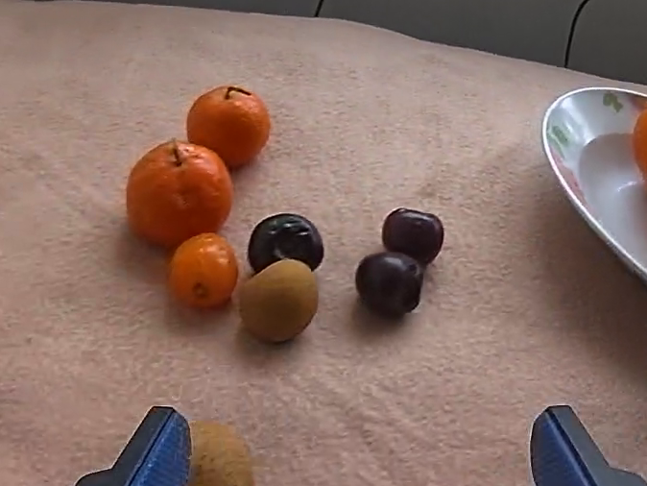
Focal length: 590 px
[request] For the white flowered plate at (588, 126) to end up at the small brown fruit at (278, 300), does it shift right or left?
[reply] Left
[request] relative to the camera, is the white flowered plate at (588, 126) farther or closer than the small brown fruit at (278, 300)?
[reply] Farther
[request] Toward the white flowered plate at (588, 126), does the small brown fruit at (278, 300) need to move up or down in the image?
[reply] Up
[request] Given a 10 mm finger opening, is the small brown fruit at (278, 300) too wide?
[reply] Yes
